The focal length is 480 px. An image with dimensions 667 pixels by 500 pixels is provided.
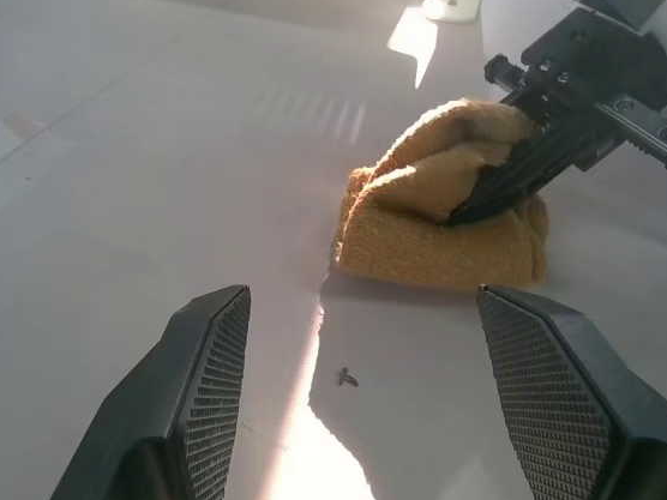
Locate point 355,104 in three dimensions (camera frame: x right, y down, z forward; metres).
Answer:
(0.014, -0.091, 0.298)

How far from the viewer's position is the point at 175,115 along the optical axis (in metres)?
0.283

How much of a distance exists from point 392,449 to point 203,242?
0.389 ft

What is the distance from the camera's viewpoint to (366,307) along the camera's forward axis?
18.8 centimetres

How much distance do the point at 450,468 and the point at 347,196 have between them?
0.398ft

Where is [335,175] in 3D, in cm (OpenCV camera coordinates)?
(0.1, -3.8, 24.7)

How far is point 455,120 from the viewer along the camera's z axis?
0.181 m

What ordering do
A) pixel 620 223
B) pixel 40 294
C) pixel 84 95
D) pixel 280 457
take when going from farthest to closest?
pixel 84 95, pixel 620 223, pixel 40 294, pixel 280 457

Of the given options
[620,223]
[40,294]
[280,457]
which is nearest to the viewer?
[280,457]

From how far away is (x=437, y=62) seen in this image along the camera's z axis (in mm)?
343

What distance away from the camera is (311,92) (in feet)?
1.005

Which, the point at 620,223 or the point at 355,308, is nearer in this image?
the point at 355,308

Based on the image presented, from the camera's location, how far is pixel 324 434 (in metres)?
0.152

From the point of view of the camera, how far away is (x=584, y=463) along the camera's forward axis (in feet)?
0.212

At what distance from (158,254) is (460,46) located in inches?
11.11

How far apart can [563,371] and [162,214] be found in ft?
0.636

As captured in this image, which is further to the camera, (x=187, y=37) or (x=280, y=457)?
(x=187, y=37)

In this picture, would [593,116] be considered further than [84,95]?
No

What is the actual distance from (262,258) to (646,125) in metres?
0.152

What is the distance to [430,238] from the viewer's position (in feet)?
0.628

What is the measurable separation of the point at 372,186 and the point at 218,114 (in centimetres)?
14.1

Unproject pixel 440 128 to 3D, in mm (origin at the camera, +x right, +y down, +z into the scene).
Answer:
(41, -46, 183)

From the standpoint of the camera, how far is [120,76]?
1.035ft
